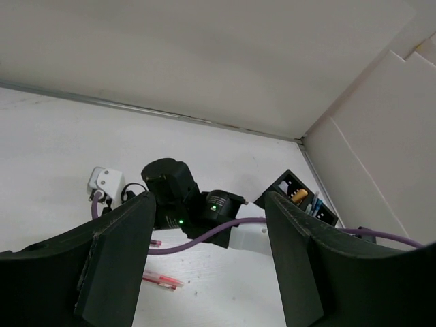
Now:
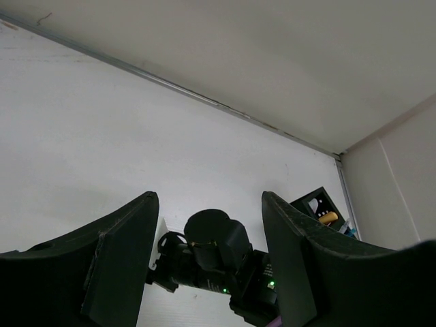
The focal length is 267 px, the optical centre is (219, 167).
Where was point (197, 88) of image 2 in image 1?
[156, 106]
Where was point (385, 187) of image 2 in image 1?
[345, 158]
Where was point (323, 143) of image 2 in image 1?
[283, 131]
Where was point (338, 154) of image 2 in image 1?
[300, 139]
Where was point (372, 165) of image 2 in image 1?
[330, 142]
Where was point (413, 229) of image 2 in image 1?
[376, 189]
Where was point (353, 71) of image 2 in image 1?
[292, 62]
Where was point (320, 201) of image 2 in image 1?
[289, 182]
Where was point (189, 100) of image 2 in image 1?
[151, 118]
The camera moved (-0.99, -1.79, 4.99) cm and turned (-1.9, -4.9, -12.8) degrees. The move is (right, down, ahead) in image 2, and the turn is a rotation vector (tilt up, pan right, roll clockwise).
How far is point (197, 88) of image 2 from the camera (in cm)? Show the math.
In image 1: (156, 106)
Lens distortion: small
With the camera's turn undone = (156, 106) rotated by (1.9, 4.9, 12.8) degrees = (195, 88)
Shift in x = 195 − 197 = -2 px, too small to triangulate
Depth by eye ≈ 77.4 cm
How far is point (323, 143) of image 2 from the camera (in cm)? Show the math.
In image 1: (283, 131)
Lens distortion: small
With the camera's turn undone = (283, 131) rotated by (1.9, 4.9, 12.8) degrees = (316, 139)
Shift in x = 316 − 323 = -7 px, too small to triangulate
Depth by eye ≈ 100.2 cm
